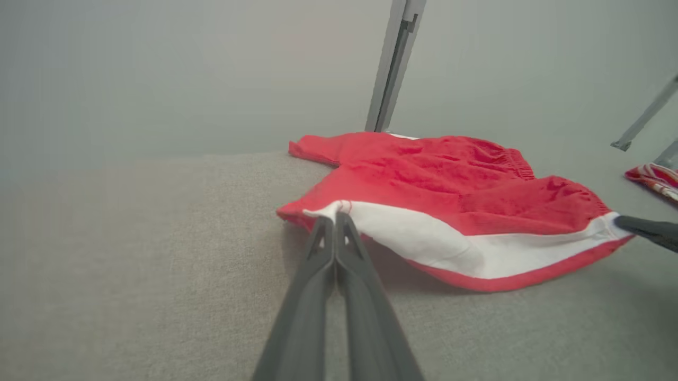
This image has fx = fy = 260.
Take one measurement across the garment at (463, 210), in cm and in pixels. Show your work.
Real span: about 31.9 cm
Edges: (292, 154), (604, 256)
Apparent span = sqrt((604 - 292)^2 + (256 - 154)^2) = 328 px
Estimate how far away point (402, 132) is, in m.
0.708
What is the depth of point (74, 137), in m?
0.509
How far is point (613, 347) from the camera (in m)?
0.180
